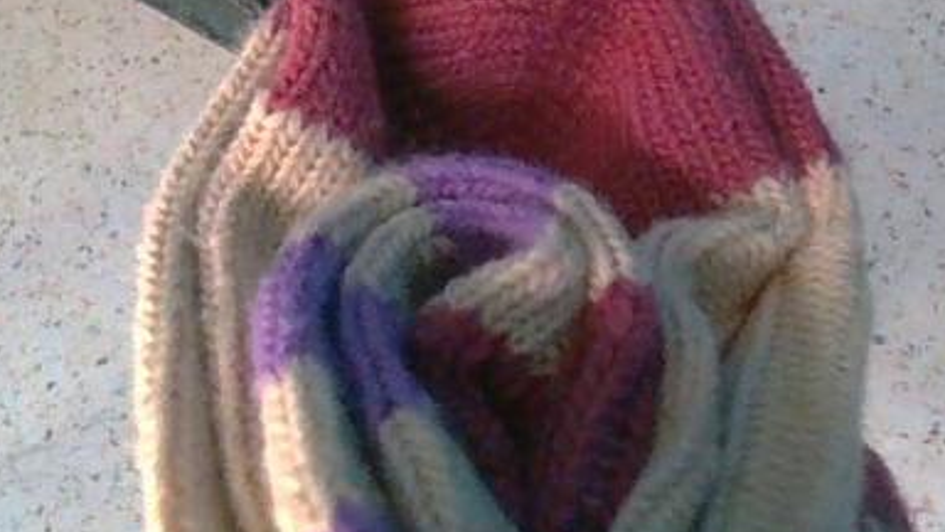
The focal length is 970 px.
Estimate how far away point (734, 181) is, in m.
0.078
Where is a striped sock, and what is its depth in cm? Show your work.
Position in the image: (513, 318)
Opposite edges: (139, 312), (869, 312)
Size in the image = 869 - 139 = 730 px
True size ≈ 5.3 cm
Depth = focal length × true size / size in the image = 970 × 5.3 / 730 = 7.0 cm
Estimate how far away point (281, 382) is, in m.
0.061
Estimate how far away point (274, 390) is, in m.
0.061
